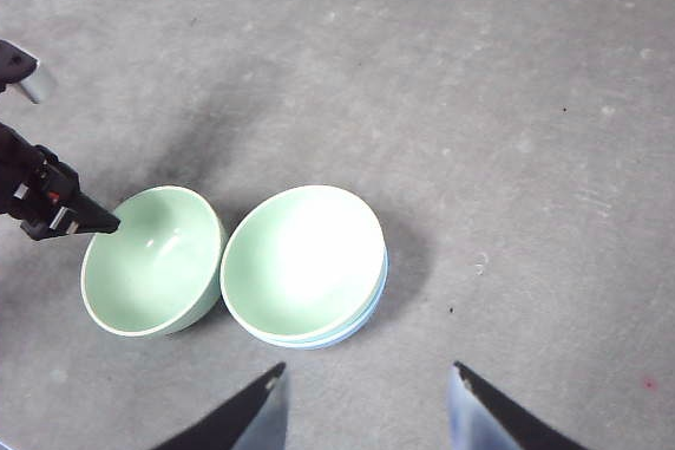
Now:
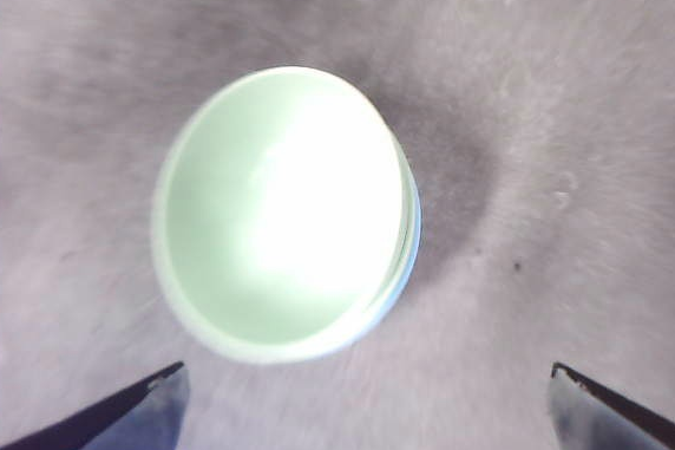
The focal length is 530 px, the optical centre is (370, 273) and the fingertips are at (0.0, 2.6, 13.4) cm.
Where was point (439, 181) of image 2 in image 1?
[400, 256]
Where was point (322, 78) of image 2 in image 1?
[341, 192]
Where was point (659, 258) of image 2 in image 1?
[541, 304]
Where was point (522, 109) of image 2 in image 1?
[453, 214]
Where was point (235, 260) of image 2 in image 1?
[263, 291]
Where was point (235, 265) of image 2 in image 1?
[263, 294]
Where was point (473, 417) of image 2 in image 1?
[420, 409]
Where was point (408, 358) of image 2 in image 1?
[377, 371]
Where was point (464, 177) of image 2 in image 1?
[416, 254]
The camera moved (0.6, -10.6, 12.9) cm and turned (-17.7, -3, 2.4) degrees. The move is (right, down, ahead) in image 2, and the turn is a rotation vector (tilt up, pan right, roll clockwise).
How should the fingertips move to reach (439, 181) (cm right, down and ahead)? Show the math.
Same point in image 1: (400, 256)
Lens distortion: small
Without the rotation = (400, 256) rotated by (17.7, 3, -2.4) degrees = (426, 82)
Disparity in y = 82 - 181 = -99 px
Pixels from centre = 82 - 273 = -191 px
Depth = (focal length * move down - pixels from centre * move ahead) / disparity = (530 * (-10.6) - (-191) * 12.9) / (-99) = (-5618 - (-2463.9)) / (-99) = -3154.1 / (-99) = 31.9 cm
Right of the camera = (x - centre x) * depth / focal length = (439 - 370) * 31.9 / 530 = 4.2 cm
Down from the camera = (y - centre y) * depth / focal length = (181 - 273) * 31.9 / 530 = -5.5 cm
Offset = (right, down, depth) - fingertips = (4.2, -5.5, 31.9) - (0.0, 2.6, 13.4) = (4.2, -8.1, 18.5) cm
If I closed now, would that point be between the fingertips? no
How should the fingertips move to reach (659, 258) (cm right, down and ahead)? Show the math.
Same point in image 1: (541, 304)
Lens distortion: small
Without the rotation = (541, 304) rotated by (17.7, 3, -2.4) degrees = (576, 128)
Disparity in y = 128 - 258 = -130 px
Pixels from centre = 128 - 273 = -145 px
Depth = (focal length * move down - pixels from centre * move ahead) / disparity = (530 * (-10.6) - (-145) * 12.9) / (-130) = (-5618 - (-1870.5)) / (-130) = -3747.5 / (-130) = 28.8 cm
Right of the camera ~ 15.5 cm
Down from the camera ~ -0.8 cm
Offset = (right, down, depth) - fingertips = (15.5, -0.8, 28.8) - (0.0, 2.6, 13.4) = (15.5, -3.4, 15.4) cm
If I closed now, would that point be between the fingertips? no
